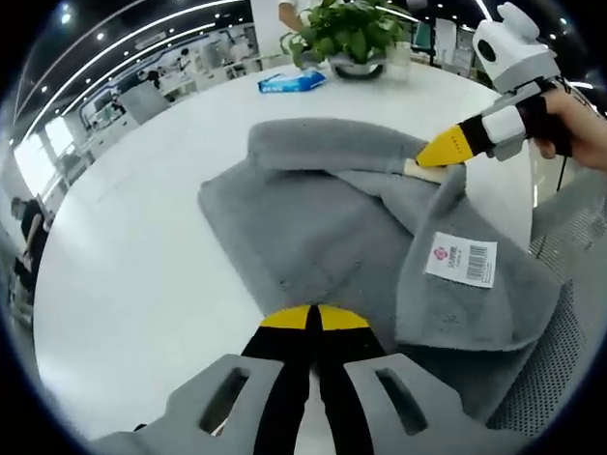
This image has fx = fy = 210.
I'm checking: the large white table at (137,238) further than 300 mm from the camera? no
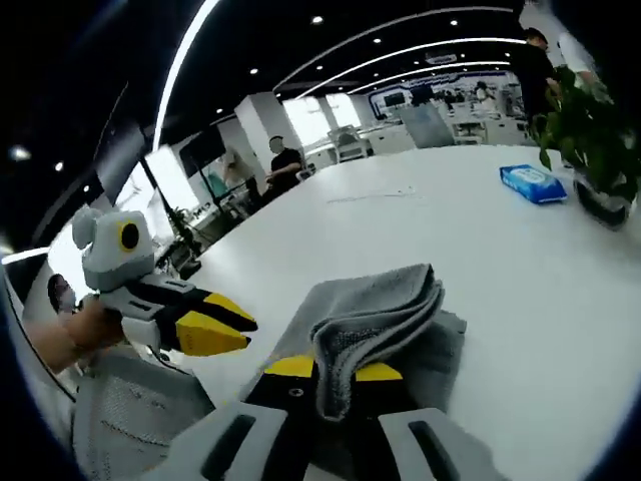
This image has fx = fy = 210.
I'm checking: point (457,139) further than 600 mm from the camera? yes
